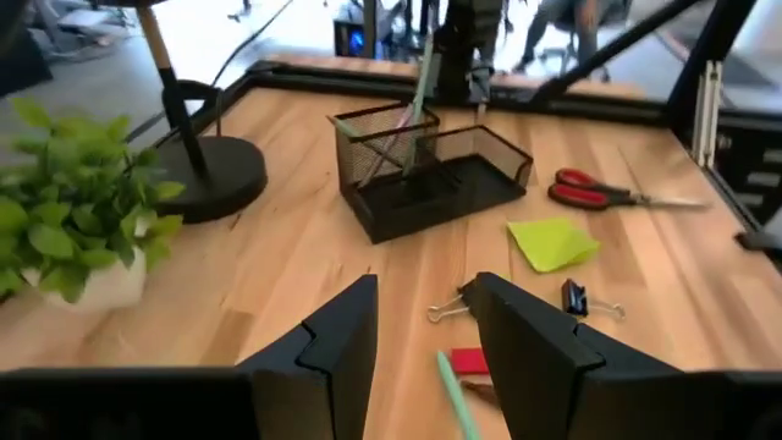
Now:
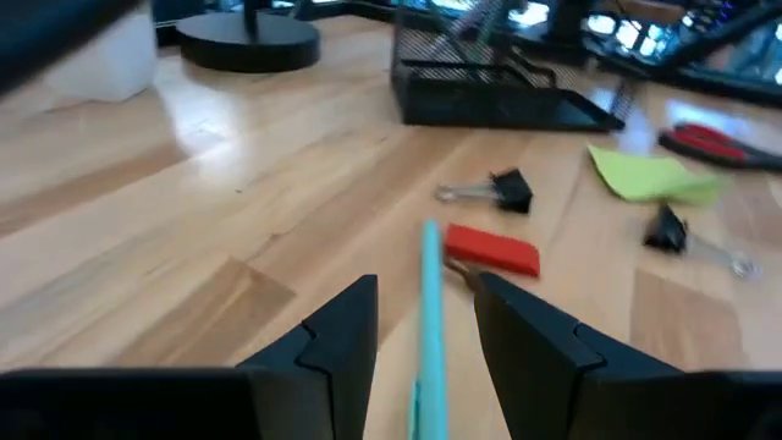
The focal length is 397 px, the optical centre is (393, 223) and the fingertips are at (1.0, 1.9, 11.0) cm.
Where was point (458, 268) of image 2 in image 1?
[473, 387]
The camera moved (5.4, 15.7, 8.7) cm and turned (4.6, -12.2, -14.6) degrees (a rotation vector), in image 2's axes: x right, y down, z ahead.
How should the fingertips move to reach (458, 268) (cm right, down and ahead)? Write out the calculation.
In image 1: (473, 387)
Lens distortion: small
Without the rotation = (473, 387) rotated by (-4.6, 12.2, 14.6) degrees = (516, 464)
Parallax in y = 464 − 268 = 196 px
Pixels from centre = 464 − 223 = 241 px
Depth = (focal length × move down − pixels from centre × move ahead) / parallax = (397 × 15.7 − 241 × 8.7) / 196 = (6232.9 − 2096.7) / 196 = 4136.2 / 196 = 21.1 cm
Right of the camera = (x − centre x) × depth / focal length = (458 − 393) × 21.1 / 397 = 3.5 cm
Down from the camera = (y − centre y) × depth / focal length = (268 − 223) × 21.1 / 397 = 2.4 cm
Offset = (right, down, depth) − fingertips = (3.5, 2.4, 21.1) − (1.0, 1.9, 11.0) = (2.5, 0.5, 10.1) cm
Between the fingers? no
